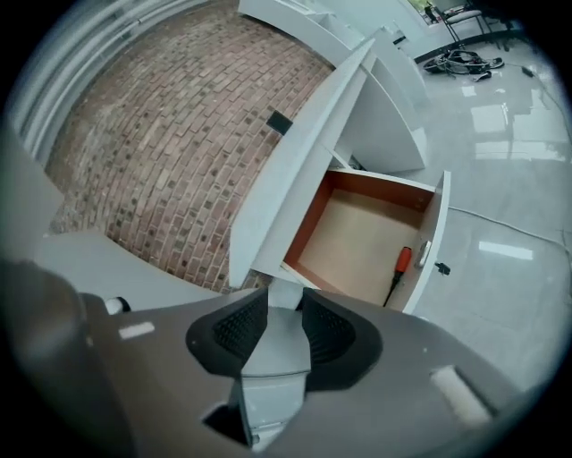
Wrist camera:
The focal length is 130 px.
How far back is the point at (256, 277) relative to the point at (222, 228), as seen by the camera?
About 0.116 metres.
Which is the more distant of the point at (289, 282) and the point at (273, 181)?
The more distant is the point at (289, 282).
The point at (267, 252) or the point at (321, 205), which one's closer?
The point at (267, 252) is in front.
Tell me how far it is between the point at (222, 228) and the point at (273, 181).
About 0.539 metres apart.
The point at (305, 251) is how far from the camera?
Somewhere near 0.427 metres.
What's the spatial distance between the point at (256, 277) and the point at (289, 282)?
I get 0.228 metres.
